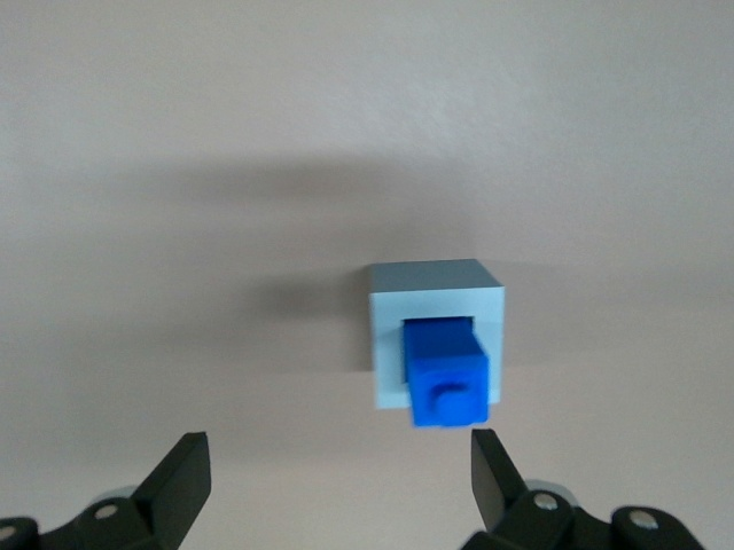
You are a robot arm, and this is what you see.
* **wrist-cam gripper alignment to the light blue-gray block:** right 2.3in; up 1.0in
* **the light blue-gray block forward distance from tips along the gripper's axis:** 6.1in
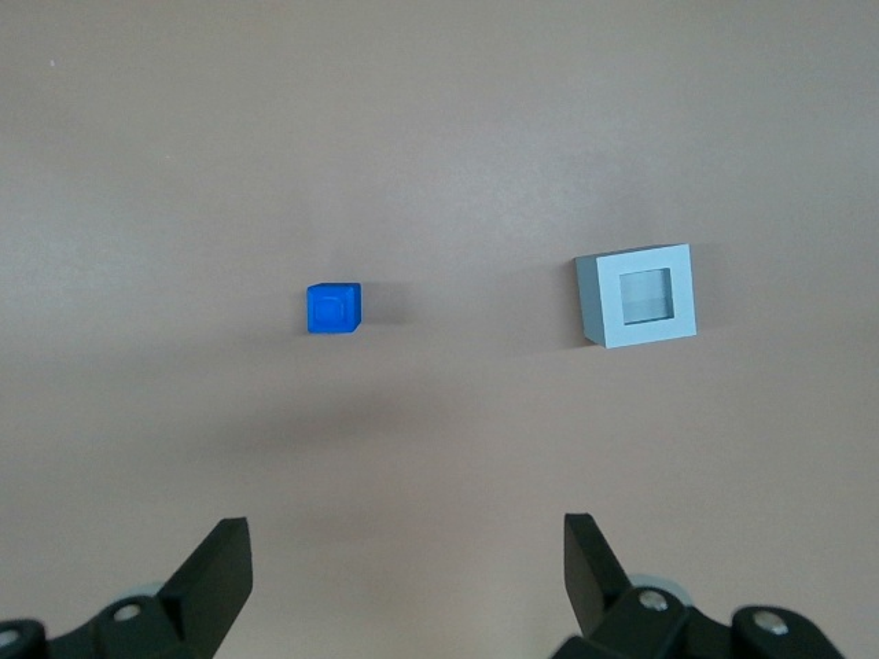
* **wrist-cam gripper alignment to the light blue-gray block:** right 7.6in; up 1.7in
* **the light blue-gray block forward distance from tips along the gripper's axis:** 14.6in
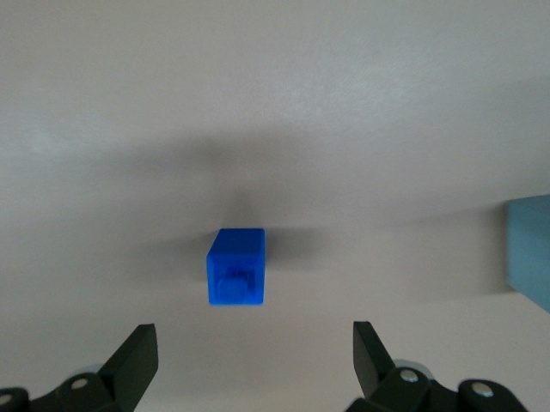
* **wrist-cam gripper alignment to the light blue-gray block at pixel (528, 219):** right 9.1in; up 0.9in
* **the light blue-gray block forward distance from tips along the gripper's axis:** 5.6in
